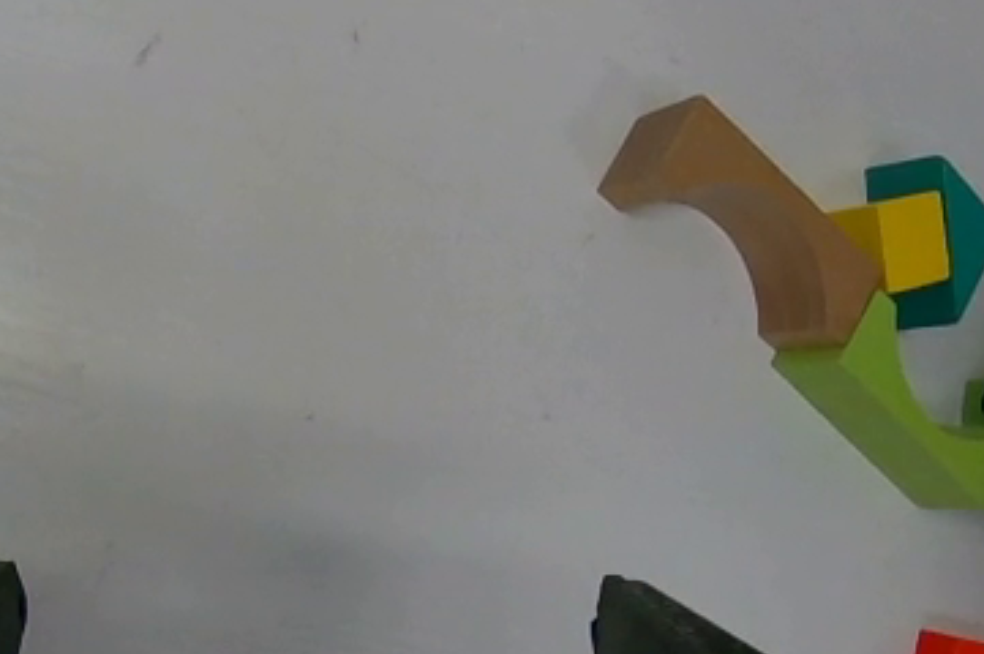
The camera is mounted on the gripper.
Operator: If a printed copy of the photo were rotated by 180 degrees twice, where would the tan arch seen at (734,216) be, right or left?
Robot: right
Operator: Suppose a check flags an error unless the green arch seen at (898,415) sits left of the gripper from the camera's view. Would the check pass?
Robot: no
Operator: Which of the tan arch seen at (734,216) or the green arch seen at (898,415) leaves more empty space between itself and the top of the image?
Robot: the green arch
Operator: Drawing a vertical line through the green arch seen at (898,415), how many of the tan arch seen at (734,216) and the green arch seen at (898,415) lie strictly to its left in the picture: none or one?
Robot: one
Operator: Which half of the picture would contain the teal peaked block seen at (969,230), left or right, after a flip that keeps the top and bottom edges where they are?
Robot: left
